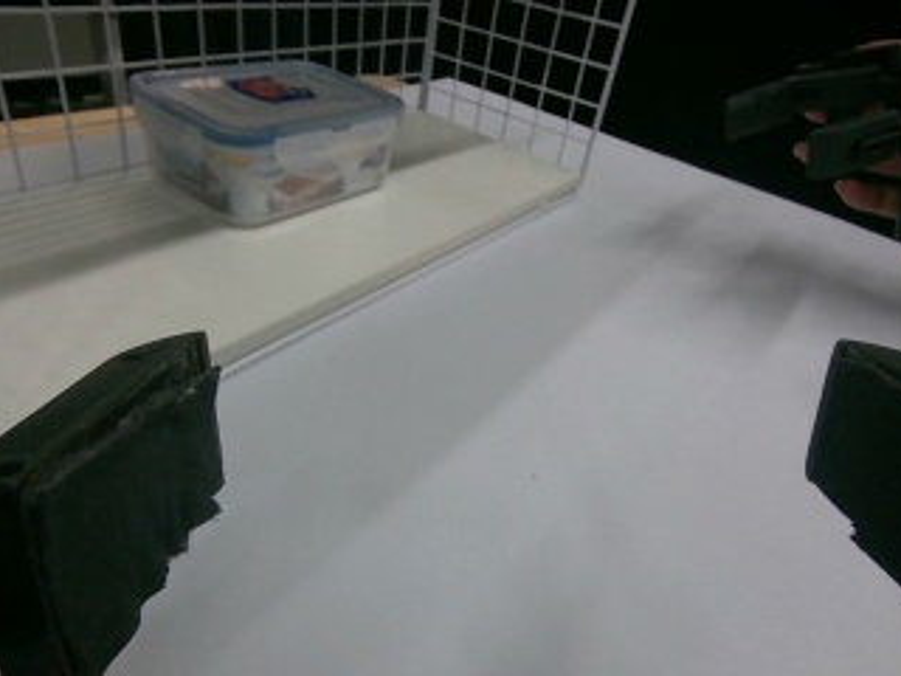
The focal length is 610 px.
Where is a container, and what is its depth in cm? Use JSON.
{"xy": [268, 136], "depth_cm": 27.5}
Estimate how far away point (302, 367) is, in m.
0.250
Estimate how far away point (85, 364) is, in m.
0.210
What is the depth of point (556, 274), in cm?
35.0
